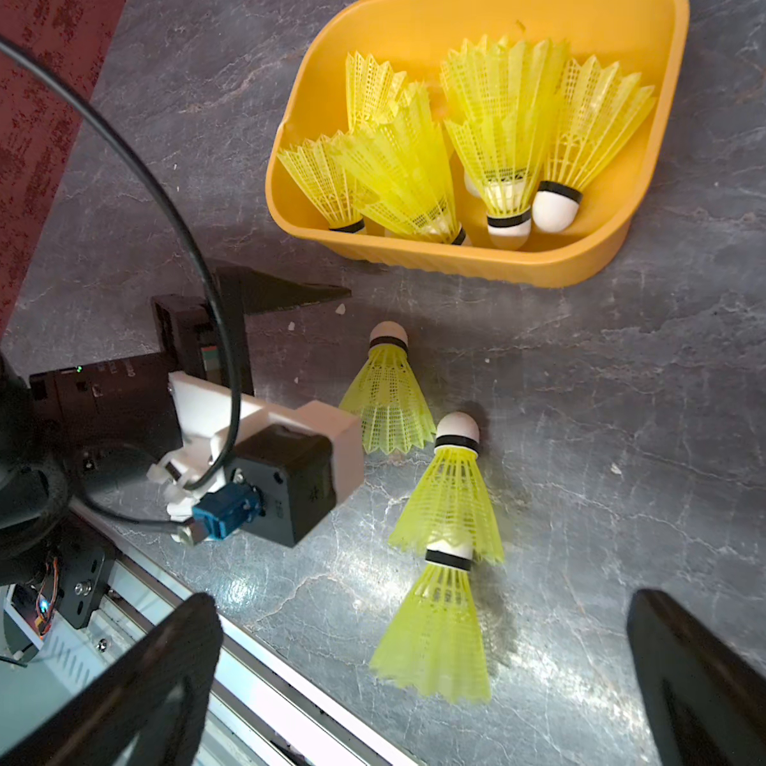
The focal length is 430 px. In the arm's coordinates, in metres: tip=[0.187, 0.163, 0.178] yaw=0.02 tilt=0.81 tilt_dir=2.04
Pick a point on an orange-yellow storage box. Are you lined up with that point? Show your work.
Orange-yellow storage box: at (481, 262)
Going straight down, the gripper lands at: (550, 543)
Error right in the image ~ -0.015 m
Error up in the image ~ 0.135 m
Image right, in the arm's axes = (cos(yaw), sin(yaw)) = (cos(0.02), sin(0.02)) = (1.000, 0.020)
Image up, in the arm's axes = (-sin(yaw), cos(yaw)) = (-0.020, 1.000)
Move = error right * image right + error up * image up = -0.015 * (1.000, 0.020) + 0.135 * (-0.020, 1.000) = (-0.018, 0.135) m
New position = tip + move = (0.187, 0.163) + (-0.018, 0.135) = (0.169, 0.298) m
Length of the move = sqrt((-0.018)**2 + 0.135**2) = 0.136 m
Lined up (within 0.02 m)? 0.136 >= 0.02, so no
